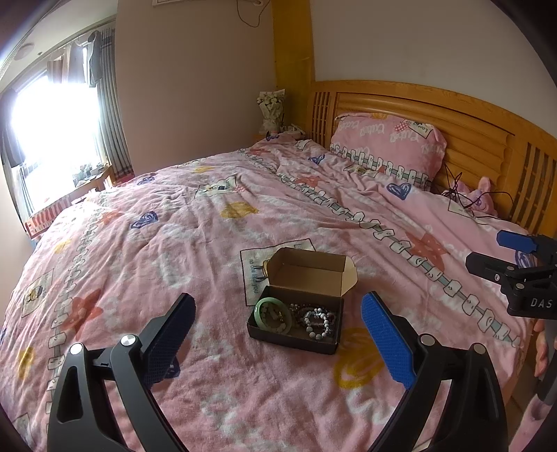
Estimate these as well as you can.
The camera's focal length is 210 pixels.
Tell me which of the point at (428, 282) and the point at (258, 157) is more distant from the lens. point at (258, 157)
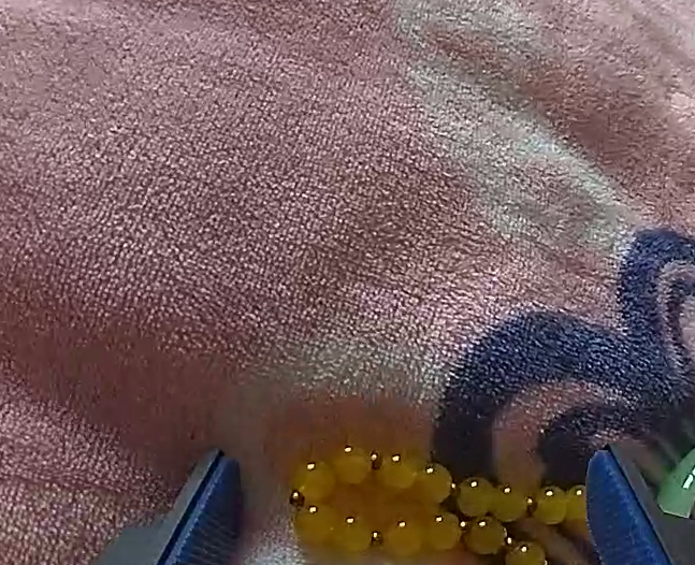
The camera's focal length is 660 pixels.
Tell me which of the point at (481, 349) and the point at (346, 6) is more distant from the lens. point at (346, 6)
